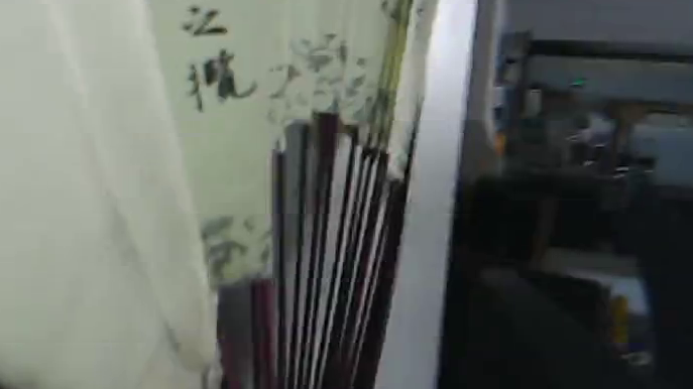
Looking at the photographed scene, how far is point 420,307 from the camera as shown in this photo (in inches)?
19.43

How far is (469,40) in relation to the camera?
58.8 cm

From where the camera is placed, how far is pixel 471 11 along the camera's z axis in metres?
0.588

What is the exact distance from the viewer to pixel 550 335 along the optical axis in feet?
0.336

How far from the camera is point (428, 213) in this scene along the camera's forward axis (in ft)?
1.634

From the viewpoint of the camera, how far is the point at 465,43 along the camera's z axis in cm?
58.1

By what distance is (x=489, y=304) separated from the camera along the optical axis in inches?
4.52
